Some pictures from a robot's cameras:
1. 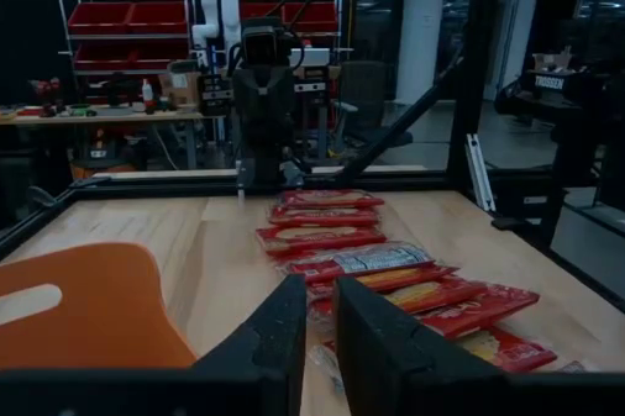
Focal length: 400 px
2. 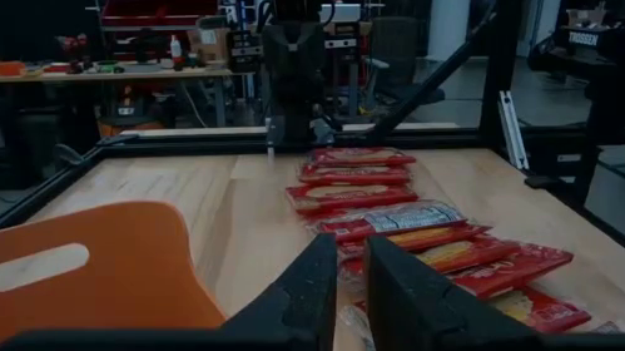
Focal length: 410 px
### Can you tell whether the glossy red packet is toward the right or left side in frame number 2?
right

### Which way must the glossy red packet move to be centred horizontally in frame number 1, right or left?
left

